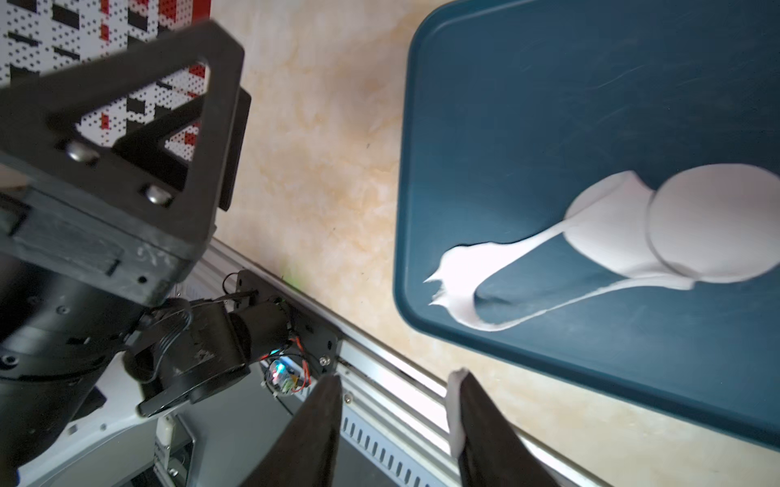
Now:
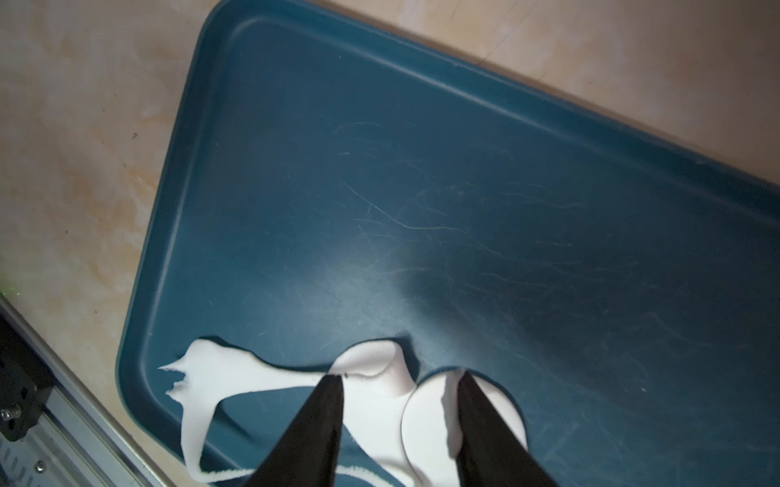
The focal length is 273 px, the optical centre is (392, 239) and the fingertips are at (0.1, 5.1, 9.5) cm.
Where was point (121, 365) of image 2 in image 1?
[396, 295]
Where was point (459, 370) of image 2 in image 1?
[695, 166]
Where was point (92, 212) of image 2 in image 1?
[349, 207]
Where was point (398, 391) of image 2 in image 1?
[638, 201]
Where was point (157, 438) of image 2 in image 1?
[435, 335]
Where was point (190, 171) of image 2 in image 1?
[413, 144]
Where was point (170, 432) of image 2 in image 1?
[441, 330]
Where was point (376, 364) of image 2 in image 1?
[608, 191]
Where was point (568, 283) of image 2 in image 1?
out of view
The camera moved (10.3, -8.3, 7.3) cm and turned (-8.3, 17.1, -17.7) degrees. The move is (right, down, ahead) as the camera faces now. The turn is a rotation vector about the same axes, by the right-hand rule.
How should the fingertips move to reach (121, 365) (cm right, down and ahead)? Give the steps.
Same point in image 1: (396, 295)
Lens distortion: small
Corrected for the turn = (396, 295) rotated by (8.3, -17.1, 17.7) degrees = (302, 242)
Shift in x = 302 - 121 = 181 px
Pixels from centre = 302 - 392 = -90 px
Depth = (focal length · move right - pixels from centre · move ahead) / shift = (273 · 10.3 - (-90) · 7.3) / 181 = (2811.9 - (-657)) / 181 = 3468.9 / 181 = 19.2 cm
Right of the camera ≈ -19.2 cm
Down from the camera ≈ 8.3 cm
From the fingertips = (right, down, depth) - fingertips = (-19.2, 8.3, 19.2) - (0.1, 5.1, 9.5) = (-19.3, 3.2, 9.7) cm
Would the fingertips close on that exact spot? no
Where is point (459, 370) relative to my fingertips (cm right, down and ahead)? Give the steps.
Same point in image 1: (695, 166)
Lens distortion: small, but non-square pixels can throw off triangulation
Estimated depth ≈ 14.0 cm
Right of the camera ≈ 3.5 cm
Down from the camera ≈ 6.3 cm
From the fingertips = (right, down, depth) - fingertips = (3.5, 6.3, 14.0) - (0.1, 5.1, 9.5) = (3.4, 1.2, 4.5) cm
Would the fingertips close on that exact spot? no
